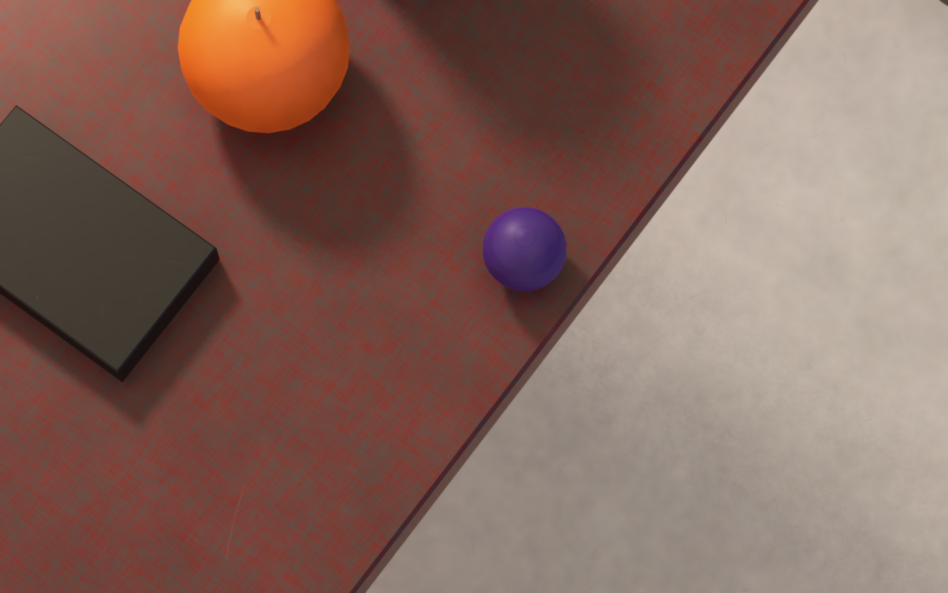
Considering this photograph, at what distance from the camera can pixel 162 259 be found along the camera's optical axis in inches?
53.48

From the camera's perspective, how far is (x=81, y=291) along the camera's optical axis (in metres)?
1.35

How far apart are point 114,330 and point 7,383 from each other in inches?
2.35

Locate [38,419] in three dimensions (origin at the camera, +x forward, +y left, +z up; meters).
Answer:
(1.357, 0.205, -0.058)

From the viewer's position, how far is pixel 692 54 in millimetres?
1409

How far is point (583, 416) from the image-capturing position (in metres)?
2.15

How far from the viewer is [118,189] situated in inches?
53.86

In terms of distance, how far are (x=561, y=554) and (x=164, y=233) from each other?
0.82 metres

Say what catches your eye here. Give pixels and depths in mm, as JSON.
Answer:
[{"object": "box", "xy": [89, 248], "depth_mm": 1360}]

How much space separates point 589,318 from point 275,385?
0.83 meters

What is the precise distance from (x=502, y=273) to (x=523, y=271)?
0.035ft

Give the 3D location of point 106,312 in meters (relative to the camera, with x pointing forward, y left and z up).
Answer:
(1.351, 0.173, -0.007)

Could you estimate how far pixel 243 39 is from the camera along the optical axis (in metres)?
1.33

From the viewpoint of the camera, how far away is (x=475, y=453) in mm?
2141

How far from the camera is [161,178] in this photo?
139.1 centimetres
